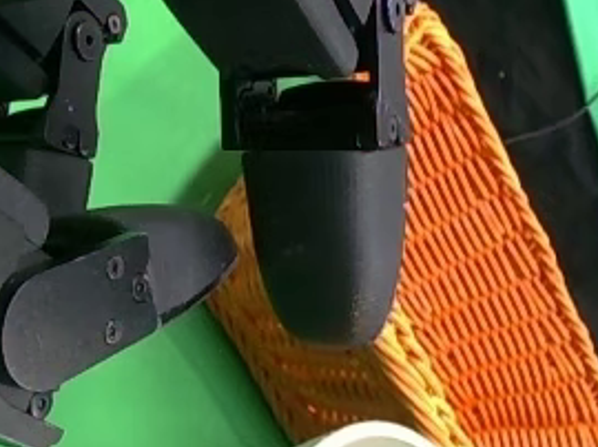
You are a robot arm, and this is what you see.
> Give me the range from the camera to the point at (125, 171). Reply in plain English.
32.0 cm, roughly.
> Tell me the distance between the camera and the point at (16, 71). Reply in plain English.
Close to 13.1 cm.
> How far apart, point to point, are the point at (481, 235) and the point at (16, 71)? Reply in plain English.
About 36.2 cm.
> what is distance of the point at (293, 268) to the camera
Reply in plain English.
About 14.6 cm from the camera.
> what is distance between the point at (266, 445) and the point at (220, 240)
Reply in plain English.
They're about 22.5 cm apart.
